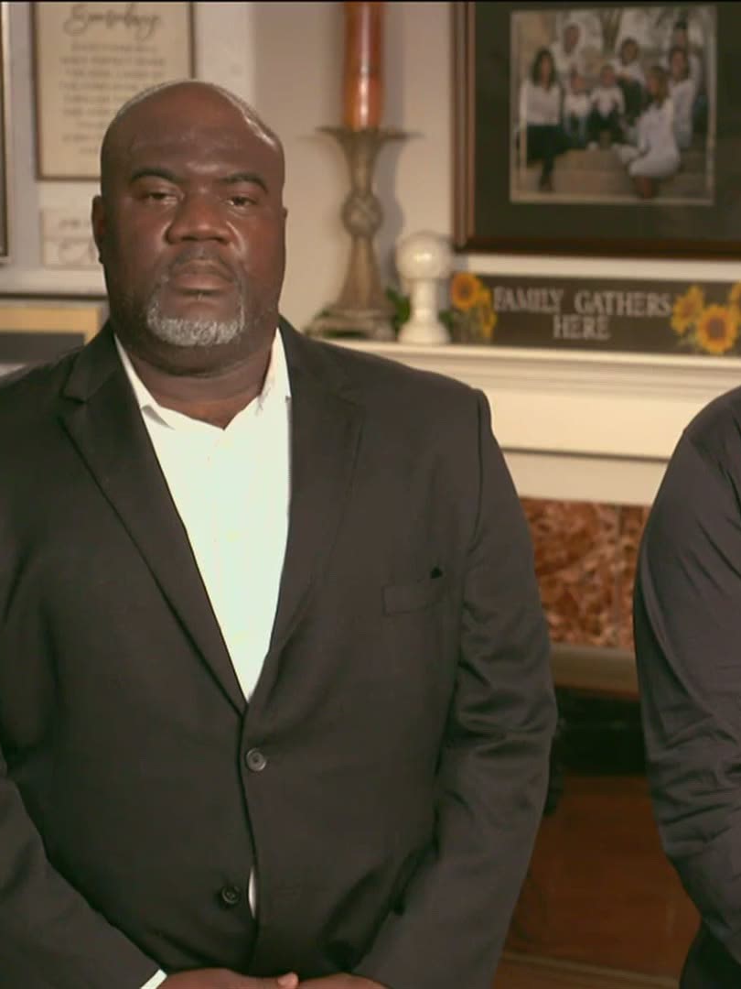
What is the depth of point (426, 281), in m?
5.395
